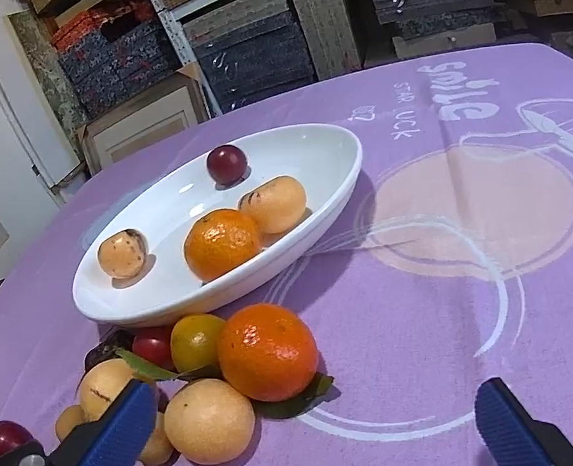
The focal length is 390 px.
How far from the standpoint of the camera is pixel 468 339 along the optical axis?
0.163 meters

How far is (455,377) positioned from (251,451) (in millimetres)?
100

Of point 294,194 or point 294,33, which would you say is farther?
point 294,33

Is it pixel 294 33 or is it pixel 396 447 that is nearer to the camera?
pixel 396 447

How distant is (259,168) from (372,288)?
0.211 m

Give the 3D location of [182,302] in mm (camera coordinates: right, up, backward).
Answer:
(-55, -36, -197)

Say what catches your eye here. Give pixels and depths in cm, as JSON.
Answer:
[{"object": "white oval dish", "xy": [320, 154], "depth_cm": 33.4}]

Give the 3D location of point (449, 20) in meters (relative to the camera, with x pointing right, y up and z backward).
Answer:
(0.510, 0.710, -1.054)

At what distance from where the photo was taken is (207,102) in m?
1.364

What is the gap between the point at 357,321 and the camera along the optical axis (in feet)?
0.656

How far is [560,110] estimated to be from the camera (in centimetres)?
29.9

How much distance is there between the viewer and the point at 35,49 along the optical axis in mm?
1331

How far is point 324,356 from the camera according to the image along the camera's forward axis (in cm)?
19.0

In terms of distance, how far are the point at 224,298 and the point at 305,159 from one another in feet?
0.589

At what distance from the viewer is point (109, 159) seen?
1519mm

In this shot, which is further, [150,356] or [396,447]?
[150,356]

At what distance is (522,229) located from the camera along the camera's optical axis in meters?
0.203

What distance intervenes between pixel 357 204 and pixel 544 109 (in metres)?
0.226
